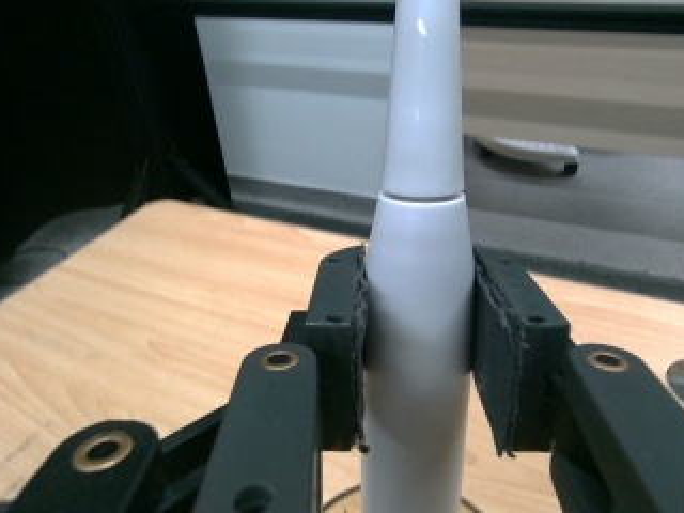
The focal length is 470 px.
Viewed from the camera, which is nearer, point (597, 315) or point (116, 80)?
point (597, 315)

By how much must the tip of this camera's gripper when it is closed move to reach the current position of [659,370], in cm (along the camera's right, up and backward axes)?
(20.3, -7.1, -19.3)

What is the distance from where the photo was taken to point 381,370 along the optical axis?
97 millimetres

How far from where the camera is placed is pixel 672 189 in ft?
5.076

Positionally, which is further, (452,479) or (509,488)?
(509,488)

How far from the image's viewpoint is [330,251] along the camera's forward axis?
1.470 feet

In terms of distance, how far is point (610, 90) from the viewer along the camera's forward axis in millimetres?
1064

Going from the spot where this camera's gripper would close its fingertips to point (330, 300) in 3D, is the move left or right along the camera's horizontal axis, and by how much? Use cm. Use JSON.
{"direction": "left", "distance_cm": 1.9}

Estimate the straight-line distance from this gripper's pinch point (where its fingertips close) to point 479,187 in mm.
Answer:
1633

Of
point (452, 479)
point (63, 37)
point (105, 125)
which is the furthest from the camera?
point (105, 125)

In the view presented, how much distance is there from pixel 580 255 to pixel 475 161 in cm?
66.7

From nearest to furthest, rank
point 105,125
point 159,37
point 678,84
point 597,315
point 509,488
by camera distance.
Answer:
point 509,488 < point 597,315 < point 678,84 < point 159,37 < point 105,125

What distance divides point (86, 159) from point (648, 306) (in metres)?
1.515

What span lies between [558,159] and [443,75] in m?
1.775

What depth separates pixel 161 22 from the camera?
114.1 cm

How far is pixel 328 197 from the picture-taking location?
1550mm

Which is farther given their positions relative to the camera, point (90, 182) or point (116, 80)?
point (90, 182)

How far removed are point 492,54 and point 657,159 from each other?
1065 mm

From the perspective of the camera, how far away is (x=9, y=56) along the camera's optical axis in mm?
1193

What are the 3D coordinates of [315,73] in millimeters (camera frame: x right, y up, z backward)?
(-73, 521, -1330)

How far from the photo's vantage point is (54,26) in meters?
1.229

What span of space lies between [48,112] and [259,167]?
23.73 inches

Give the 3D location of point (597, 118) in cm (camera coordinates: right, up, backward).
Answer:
(64.0, 34.5, -111.3)

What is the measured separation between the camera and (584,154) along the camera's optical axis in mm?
1797

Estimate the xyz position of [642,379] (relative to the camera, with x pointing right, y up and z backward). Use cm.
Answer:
(4.3, -1.8, -6.3)

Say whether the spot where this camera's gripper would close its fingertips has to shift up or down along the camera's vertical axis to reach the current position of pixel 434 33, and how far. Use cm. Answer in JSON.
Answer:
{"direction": "up", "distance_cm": 4.8}

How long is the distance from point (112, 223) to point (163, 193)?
0.235m
